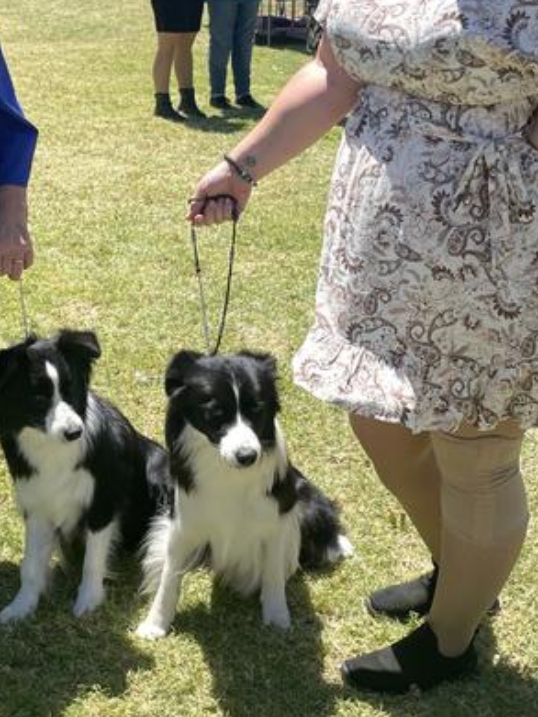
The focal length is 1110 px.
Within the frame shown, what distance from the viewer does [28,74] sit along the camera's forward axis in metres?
10.5

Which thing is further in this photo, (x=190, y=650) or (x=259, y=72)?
(x=259, y=72)

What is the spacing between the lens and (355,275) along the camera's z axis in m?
2.31

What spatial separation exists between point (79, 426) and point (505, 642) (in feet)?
4.15

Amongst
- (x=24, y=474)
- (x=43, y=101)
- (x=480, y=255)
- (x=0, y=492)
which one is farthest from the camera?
(x=43, y=101)

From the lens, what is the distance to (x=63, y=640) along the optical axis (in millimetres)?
2972

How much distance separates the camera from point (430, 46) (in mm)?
2056

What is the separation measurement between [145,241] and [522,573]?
10.6ft

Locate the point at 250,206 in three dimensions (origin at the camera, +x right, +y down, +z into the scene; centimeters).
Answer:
(-11, -90, 657)

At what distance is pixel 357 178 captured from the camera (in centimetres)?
229

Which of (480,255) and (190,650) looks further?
(190,650)

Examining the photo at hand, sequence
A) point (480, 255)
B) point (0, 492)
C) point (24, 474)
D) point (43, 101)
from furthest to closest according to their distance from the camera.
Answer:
point (43, 101), point (0, 492), point (24, 474), point (480, 255)

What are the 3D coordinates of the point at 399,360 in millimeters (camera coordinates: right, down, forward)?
(261, 3, 2283)

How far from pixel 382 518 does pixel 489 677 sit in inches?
31.5

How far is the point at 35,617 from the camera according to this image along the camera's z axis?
120 inches

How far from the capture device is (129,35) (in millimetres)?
13009

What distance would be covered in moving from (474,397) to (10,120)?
130 cm

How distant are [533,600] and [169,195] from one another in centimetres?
416

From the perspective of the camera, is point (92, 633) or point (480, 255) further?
point (92, 633)

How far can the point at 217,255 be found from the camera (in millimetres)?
5915

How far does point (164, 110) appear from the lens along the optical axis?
8.89 metres

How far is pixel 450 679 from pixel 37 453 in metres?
1.19

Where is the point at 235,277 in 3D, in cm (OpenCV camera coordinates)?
(-17, -41, 560)
